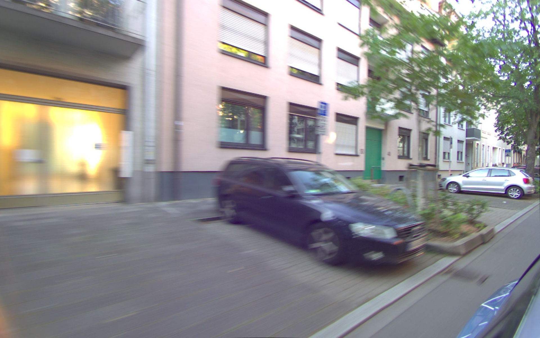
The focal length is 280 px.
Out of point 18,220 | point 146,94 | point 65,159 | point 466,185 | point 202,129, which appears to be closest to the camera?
point 18,220

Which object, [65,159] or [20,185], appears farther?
[65,159]

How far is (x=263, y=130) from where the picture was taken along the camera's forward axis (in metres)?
10.6

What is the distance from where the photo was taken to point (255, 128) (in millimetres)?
12267

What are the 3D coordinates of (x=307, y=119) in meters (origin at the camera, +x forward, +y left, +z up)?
(14.11, -2.07, 2.25)

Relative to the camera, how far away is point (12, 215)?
573 centimetres

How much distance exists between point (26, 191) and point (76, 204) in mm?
1028

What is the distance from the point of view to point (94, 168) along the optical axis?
7.32 metres

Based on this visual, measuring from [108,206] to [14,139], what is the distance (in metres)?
2.42

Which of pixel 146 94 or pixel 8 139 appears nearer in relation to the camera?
pixel 8 139

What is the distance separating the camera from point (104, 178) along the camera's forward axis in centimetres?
742

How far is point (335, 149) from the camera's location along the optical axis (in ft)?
44.7

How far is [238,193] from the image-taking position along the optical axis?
238 inches

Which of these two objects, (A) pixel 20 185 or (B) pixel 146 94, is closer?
(A) pixel 20 185

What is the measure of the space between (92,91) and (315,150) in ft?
29.4

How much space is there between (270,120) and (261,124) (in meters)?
0.38

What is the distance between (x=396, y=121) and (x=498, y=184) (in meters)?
5.98

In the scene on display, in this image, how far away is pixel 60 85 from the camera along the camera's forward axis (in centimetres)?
923

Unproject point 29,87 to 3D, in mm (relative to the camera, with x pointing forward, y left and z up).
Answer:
(9571, 8134, 2584)

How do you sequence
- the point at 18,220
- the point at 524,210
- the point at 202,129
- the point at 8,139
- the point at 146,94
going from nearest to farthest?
the point at 18,220 < the point at 8,139 < the point at 146,94 < the point at 202,129 < the point at 524,210

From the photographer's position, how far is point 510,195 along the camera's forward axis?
1397cm

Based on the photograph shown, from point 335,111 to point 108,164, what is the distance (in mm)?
9755

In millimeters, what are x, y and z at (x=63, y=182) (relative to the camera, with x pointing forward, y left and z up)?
(6847, 4979, -384)
